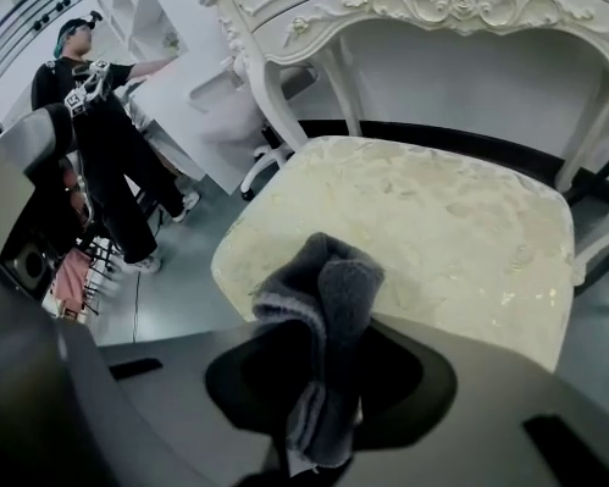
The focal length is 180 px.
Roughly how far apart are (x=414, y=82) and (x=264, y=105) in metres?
0.551

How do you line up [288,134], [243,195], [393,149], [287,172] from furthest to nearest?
[243,195], [288,134], [287,172], [393,149]

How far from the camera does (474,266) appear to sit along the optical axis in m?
0.093

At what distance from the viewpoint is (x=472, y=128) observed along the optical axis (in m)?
0.436

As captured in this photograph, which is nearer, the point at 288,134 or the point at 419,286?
the point at 419,286

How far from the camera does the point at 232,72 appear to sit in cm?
62.9

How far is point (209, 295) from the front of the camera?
842 mm

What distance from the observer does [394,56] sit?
39.9 centimetres

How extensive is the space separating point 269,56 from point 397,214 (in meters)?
0.436

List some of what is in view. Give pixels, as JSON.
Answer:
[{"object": "cloth", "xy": [330, 294]}, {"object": "person", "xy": [99, 147]}]

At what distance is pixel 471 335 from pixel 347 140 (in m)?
0.228

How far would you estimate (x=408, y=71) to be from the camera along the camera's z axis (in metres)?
0.418

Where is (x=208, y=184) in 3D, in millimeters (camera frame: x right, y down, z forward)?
(-787, -451, 1376)

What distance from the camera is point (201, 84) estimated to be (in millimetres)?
678

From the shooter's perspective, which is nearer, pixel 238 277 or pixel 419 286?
pixel 419 286

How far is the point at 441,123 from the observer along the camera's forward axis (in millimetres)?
514

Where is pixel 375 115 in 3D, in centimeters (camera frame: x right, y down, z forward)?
(31.3, -59.0, 68.1)

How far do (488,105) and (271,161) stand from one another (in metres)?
0.977
